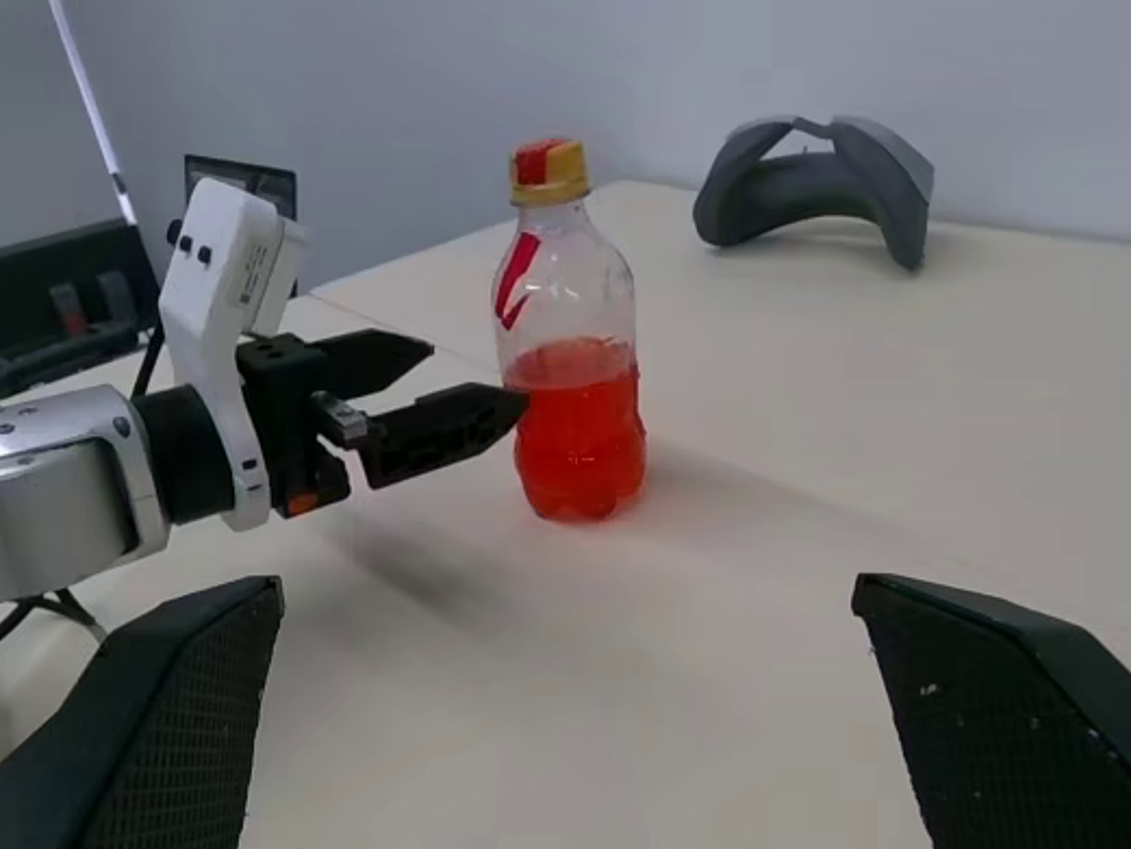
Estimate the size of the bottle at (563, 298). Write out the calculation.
Real size ≈ 16.1 cm
Edges: (551, 139), (580, 520)
Size in pixels = √((580 − 551)² + (520 − 139)²) = 382 px
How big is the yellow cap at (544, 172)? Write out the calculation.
Real size ≈ 2.9 cm
Edges: (510, 175), (584, 169)
Size in pixels = √((584 − 510)² + (175 − 169)²) = 74 px
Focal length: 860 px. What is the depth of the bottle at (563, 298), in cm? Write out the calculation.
Depth = focal length × real size / size in pixels = 860 × 16.1 / 382 = 36.2 cm
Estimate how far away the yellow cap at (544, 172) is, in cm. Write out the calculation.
Depth = focal length × real size / size in pixels = 860 × 2.9 / 74 = 33.7 cm
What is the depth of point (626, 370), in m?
0.367
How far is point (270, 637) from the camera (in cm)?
10.0
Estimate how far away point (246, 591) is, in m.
0.094
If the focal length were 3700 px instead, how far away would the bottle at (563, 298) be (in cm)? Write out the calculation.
Depth = focal length × real size / size in pixels = 3700 × 16.1 / 382 = 155.9 cm
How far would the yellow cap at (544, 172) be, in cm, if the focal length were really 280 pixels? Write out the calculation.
Depth = focal length × real size / size in pixels = 280 × 2.9 / 74 = 11.0 cm
